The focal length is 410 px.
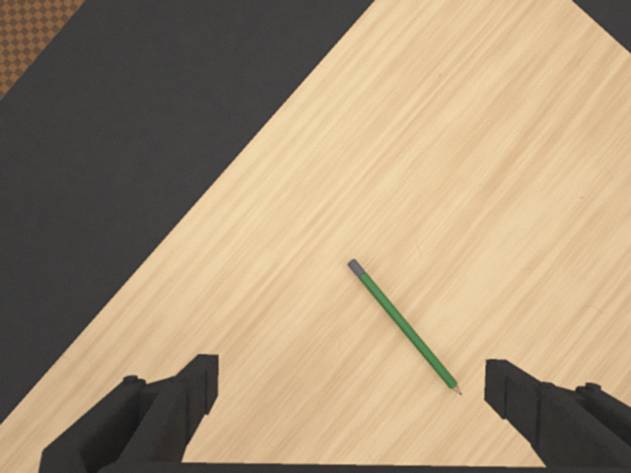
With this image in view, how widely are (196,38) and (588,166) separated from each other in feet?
0.988

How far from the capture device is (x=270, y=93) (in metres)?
0.295

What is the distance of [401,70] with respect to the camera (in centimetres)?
29.9

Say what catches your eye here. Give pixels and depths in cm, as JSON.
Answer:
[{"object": "pencil", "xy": [403, 325], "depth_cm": 29.0}]

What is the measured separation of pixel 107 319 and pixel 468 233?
265mm

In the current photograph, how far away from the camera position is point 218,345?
0.290 meters

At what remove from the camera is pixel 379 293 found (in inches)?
11.38

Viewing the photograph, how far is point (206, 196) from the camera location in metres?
0.291

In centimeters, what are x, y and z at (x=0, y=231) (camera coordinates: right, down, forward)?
(-21.9, -0.4, 28.5)

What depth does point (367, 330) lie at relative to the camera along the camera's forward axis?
0.969ft

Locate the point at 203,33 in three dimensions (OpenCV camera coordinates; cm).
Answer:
(-8.0, -14.6, 29.3)

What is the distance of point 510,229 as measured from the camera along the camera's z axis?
301mm

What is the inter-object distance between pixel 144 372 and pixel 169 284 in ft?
0.211

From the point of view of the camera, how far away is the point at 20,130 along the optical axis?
28.6 cm

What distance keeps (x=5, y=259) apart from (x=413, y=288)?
0.945 feet
